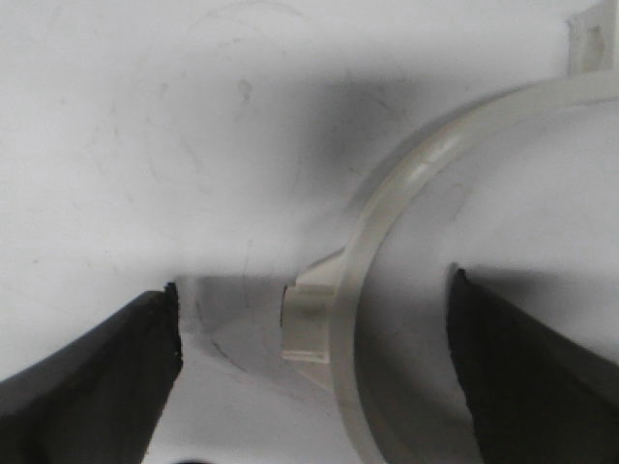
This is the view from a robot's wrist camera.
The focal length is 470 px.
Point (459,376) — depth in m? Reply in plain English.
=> About 0.111 metres from the camera.
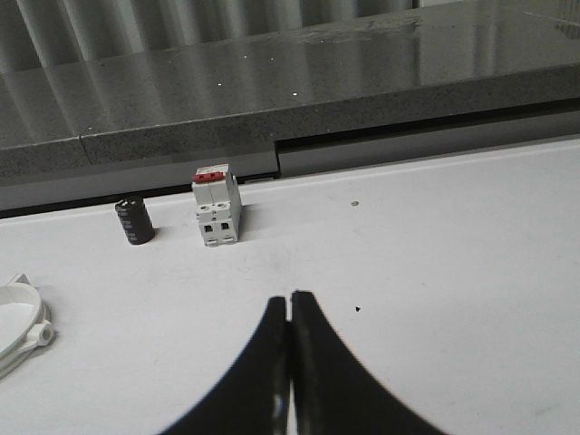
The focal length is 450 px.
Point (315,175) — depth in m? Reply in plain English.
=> About 0.570 metres from the camera.
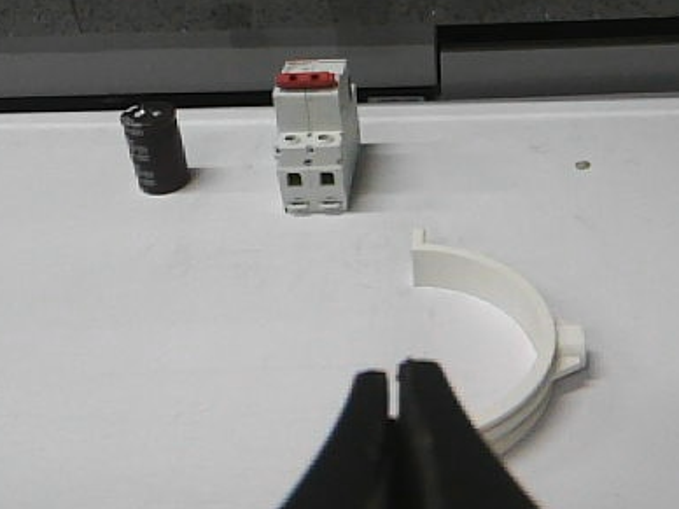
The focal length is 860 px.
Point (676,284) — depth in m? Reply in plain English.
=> About 0.388 metres from the camera.
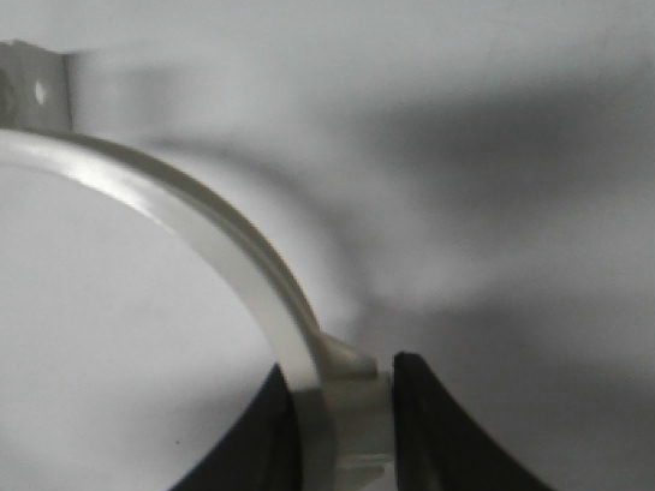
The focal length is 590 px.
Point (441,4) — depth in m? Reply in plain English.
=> About 0.139 metres from the camera.
